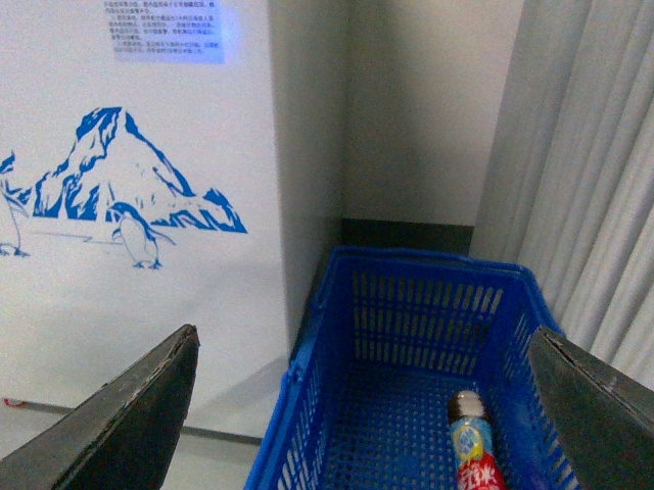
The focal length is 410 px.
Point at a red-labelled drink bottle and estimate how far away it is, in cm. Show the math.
Location: (472, 451)
Endpoints: (453, 444), (491, 439)
Size in pixels = √((491 − 453)² + (444 − 439)²) = 38 px
Physical size ≈ 5.7 cm
Distance from the camera = focal length × physical size ÷ size in pixels = 410 × 5.7 ÷ 38 = 61.5 cm
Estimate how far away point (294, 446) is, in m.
0.445
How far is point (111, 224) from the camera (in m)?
0.402
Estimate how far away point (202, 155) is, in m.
0.355
